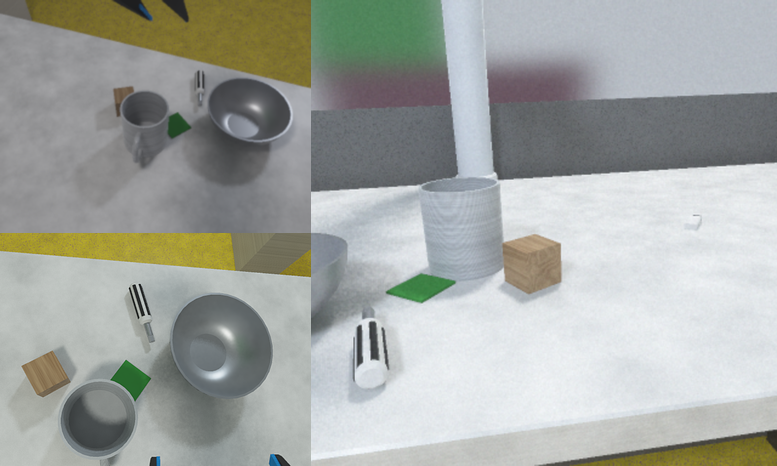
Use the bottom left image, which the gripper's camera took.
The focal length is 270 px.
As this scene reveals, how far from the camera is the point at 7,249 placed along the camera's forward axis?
1.322 m

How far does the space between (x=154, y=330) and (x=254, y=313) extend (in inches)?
6.07

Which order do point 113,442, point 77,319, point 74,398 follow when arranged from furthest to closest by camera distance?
1. point 77,319
2. point 113,442
3. point 74,398

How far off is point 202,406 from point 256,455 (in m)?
0.111

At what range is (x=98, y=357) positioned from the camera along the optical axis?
15.47 inches

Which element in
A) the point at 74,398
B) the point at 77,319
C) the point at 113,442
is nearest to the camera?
the point at 74,398

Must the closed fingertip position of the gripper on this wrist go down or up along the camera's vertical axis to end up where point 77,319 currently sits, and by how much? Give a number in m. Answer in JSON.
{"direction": "up", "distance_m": 0.087}

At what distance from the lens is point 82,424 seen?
1.186ft

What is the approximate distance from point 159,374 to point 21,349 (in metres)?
0.198

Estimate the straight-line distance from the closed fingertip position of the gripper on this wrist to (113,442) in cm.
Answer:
28.0

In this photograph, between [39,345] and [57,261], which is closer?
[39,345]

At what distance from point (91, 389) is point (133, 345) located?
0.096 m

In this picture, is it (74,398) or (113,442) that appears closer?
(74,398)

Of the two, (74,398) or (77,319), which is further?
(77,319)

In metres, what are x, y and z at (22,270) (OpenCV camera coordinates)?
(-0.199, -0.119, 0.402)

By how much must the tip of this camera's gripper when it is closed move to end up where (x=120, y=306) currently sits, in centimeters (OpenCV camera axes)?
(-7.7, -10.9, 31.7)

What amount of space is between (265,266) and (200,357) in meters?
1.295

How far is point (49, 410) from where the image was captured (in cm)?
36.1

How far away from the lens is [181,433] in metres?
0.391

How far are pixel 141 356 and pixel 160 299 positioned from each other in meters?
0.102

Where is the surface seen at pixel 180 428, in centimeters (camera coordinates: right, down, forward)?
(3.7, 11.5, 39.2)

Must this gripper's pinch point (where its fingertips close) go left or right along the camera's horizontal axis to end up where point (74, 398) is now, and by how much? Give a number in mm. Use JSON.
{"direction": "left", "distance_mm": 122}

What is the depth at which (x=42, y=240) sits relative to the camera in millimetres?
1372

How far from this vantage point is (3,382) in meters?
0.358

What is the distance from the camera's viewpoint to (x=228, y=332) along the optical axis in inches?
17.21

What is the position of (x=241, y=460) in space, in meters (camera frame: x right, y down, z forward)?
(0.128, 0.165, 0.399)

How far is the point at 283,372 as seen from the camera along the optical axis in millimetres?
452
